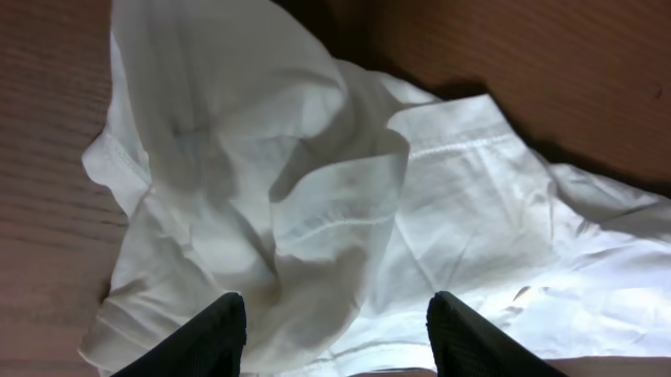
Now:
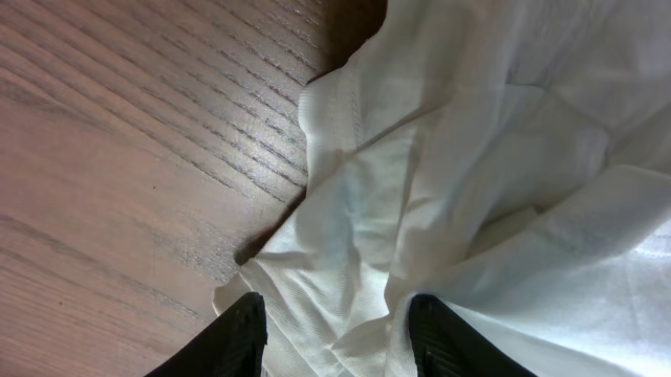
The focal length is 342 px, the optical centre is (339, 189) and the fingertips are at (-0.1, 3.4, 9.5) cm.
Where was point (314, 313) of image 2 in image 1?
[165, 322]
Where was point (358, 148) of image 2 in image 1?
[149, 186]
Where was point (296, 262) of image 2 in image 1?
[135, 288]
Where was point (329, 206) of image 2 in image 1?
[142, 235]
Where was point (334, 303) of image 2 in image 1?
[179, 307]
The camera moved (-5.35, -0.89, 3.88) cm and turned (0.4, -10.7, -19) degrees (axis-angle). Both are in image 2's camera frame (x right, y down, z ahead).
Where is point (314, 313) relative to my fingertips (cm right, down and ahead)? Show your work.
Match in image 1: (165, 322)
Lens distortion: small
With the camera's turn undone = (165, 322) rotated by (-0.4, 10.7, 19) degrees = (207, 265)
Parallax in x = 207 - 314 = -107 px
Pixels from centre = 207 - 339 = -132 px
Depth = (focal length * move right - pixels from centre * move ahead) / parallax = (342 * (-5.35) - (-132) * 3.88) / (-107) = (-1829.7 - (-512.16)) / (-107) = -1317.54 / (-107) = 12.3 cm
Right of the camera = (x - centre x) * depth / focal length = (314 - 339) * 12.3 / 342 = -0.9 cm
Down from the camera = (y - centre y) * depth / focal length = (313 - 189) * 12.3 / 342 = 4.5 cm
From the fingertips = (right, down, depth) - fingertips = (-0.9, 4.5, 12.3) - (-0.1, 3.4, 9.5) = (-0.8, 1.1, 2.8) cm
Between the fingers? no
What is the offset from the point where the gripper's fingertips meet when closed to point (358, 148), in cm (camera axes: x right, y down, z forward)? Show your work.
Match in image 1: (149, 186)
Lens distortion: small
With the camera's turn undone = (149, 186) rotated by (-0.4, 10.7, 19) degrees = (234, 142)
Parallax in x = 234 - 358 = -124 px
Pixels from centre = 234 - 339 = -105 px
Depth = (focal length * move right - pixels from centre * move ahead) / parallax = (342 * (-5.35) - (-105) * 3.88) / (-124) = (-1829.7 - (-407.4)) / (-124) = -1422.3 / (-124) = 11.5 cm
Right of the camera = (x - centre x) * depth / focal length = (358 - 339) * 11.5 / 342 = 0.6 cm
Down from the camera = (y - centre y) * depth / focal length = (148 - 189) * 11.5 / 342 = -1.4 cm
From the fingertips = (right, down, depth) - fingertips = (0.6, -1.4, 11.5) - (-0.1, 3.4, 9.5) = (0.7, -4.8, 2.0) cm
Between the fingers? no
